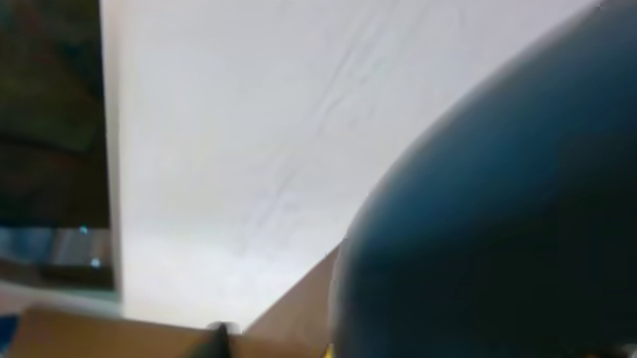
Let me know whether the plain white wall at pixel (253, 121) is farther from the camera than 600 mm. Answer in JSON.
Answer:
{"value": false}
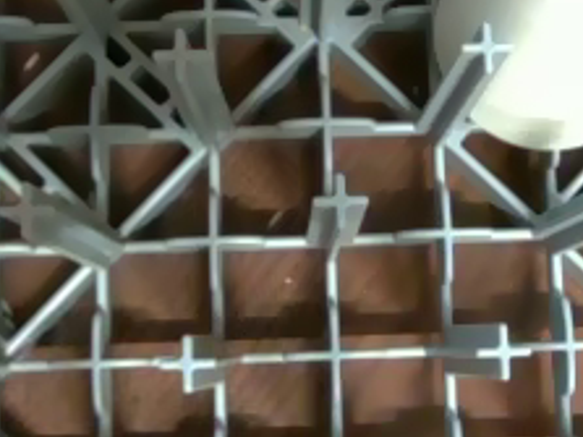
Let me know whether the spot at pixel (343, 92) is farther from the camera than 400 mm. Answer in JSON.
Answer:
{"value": false}
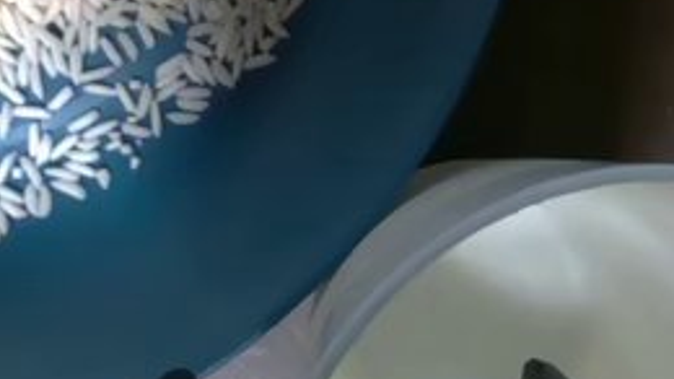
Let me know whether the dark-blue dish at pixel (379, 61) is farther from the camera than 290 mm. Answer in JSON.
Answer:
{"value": false}
